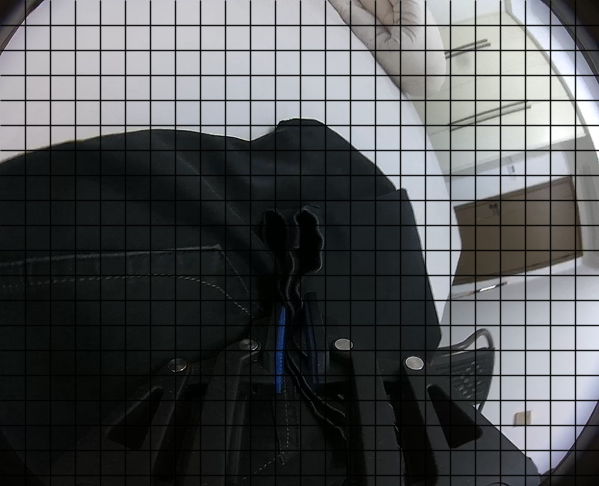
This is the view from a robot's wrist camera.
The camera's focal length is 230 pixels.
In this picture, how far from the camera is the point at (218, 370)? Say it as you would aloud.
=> Six centimetres
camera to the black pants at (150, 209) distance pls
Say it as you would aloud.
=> Eight centimetres
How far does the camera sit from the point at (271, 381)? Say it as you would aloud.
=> Six centimetres
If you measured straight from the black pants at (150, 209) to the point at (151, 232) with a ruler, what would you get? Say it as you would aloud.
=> One centimetre
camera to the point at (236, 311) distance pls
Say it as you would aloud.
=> Ten centimetres
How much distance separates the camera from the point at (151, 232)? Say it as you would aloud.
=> Eight centimetres
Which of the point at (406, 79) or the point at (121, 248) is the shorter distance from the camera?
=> The point at (121, 248)
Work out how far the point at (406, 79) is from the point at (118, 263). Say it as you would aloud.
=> Ninety-nine centimetres
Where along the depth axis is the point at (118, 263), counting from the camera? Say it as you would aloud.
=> Seven centimetres
